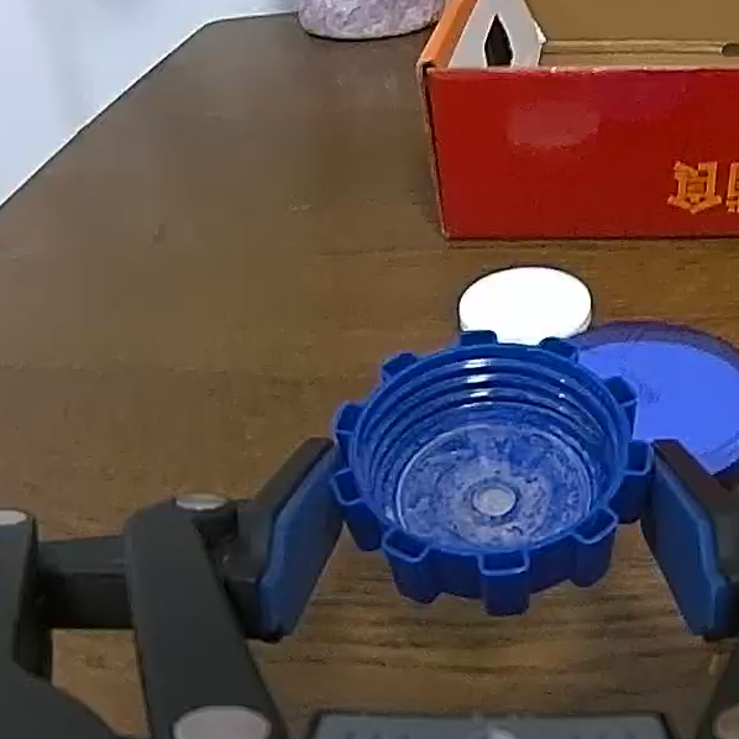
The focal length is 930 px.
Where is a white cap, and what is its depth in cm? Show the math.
Location: (527, 303)
Edges: (457, 305), (592, 305)
Apparent size = 592 - 457 = 135 px
Real size ≈ 4.2 cm
Distance from the camera = focal length · real size / apparent size = 930 · 4.2 / 135 = 28.9 cm
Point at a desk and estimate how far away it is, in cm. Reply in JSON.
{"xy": [131, 214], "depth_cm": 40.1}
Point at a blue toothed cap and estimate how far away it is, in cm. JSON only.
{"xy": [496, 480], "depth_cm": 15.1}
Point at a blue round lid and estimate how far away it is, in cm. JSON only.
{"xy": [687, 387], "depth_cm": 24.6}
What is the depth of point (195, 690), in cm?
6.4
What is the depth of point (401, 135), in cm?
45.5
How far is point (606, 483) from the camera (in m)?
0.146
